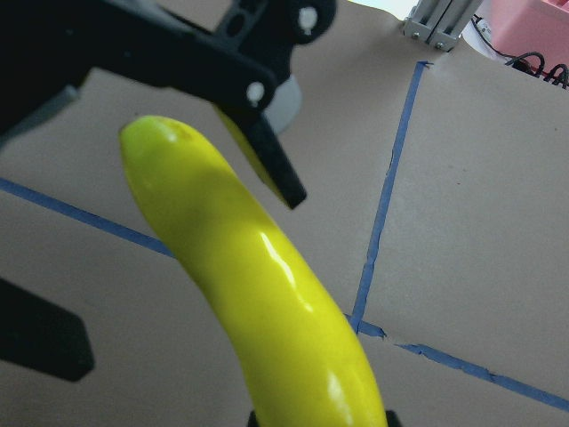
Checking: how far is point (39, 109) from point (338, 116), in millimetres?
387 millimetres
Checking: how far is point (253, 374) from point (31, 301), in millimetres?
69 millimetres
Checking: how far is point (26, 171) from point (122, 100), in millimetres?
112 millimetres
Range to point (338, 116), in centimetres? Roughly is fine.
Approximately 45 centimetres.
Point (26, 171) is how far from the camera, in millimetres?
The camera is 361 millimetres from point (26, 171).
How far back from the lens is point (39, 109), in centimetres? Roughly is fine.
Approximately 9 centimetres.
